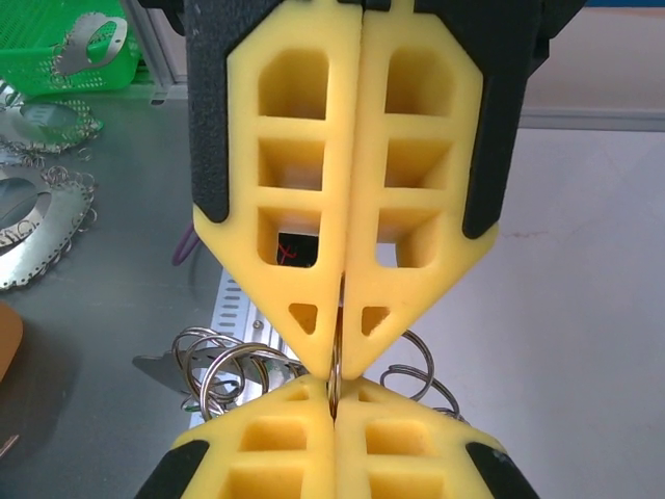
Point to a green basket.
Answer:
(29,44)

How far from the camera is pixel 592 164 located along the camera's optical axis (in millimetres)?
578

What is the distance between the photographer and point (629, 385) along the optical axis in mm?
417

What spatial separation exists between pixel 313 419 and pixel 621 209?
24.13 inches

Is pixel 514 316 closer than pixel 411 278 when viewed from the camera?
No

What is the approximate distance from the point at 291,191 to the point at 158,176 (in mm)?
575

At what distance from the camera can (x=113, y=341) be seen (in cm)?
45.1

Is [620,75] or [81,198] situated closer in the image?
[81,198]

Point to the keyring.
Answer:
[335, 376]

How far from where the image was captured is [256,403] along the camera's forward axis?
0.075 meters

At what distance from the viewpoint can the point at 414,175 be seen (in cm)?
7.4

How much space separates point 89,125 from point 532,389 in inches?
27.86

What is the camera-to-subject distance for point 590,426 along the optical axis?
397 mm

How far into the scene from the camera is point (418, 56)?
0.200 ft

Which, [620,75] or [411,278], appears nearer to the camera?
[411,278]

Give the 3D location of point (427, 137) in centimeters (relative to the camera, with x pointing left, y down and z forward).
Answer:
(-1.5, -1.7, 6.3)

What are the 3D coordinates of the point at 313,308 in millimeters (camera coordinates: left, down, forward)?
(3, 10, 72)

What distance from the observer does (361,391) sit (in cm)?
8.2

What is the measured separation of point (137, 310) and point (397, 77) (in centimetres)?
47.8
